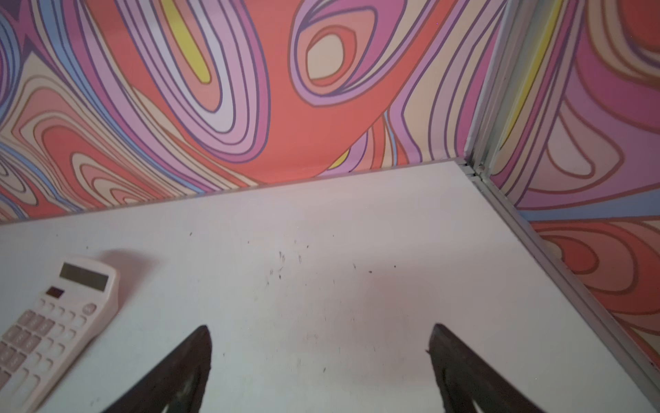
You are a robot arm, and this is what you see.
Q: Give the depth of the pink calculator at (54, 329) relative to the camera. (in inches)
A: 10.6 in
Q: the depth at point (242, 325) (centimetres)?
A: 26.1 cm
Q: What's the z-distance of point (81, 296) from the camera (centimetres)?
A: 29.0 cm
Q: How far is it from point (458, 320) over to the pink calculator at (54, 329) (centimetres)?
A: 45.1 cm
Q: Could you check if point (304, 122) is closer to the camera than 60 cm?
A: Yes
